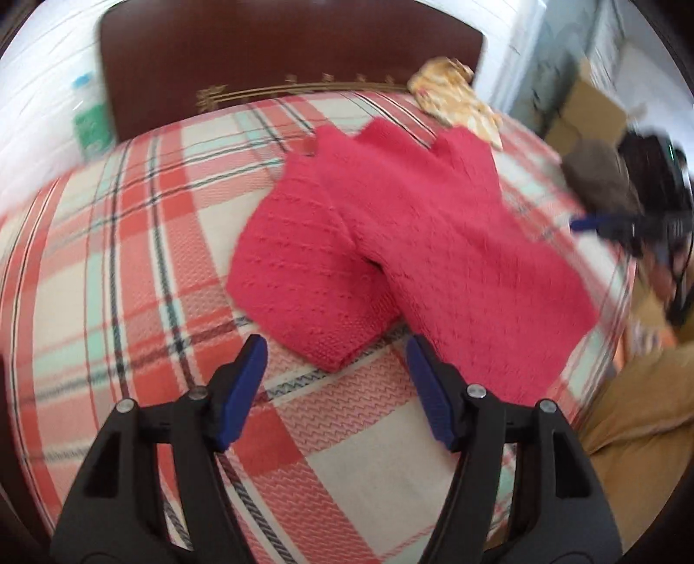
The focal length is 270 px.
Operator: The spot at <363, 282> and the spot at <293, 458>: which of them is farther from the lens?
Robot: spot at <363, 282>
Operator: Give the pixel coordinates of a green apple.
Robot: No green apple in this image
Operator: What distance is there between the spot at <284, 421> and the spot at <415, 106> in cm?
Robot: 53.3
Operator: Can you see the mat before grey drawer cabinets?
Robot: No
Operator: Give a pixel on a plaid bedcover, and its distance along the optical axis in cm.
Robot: <130, 260>, 16.2 centimeters
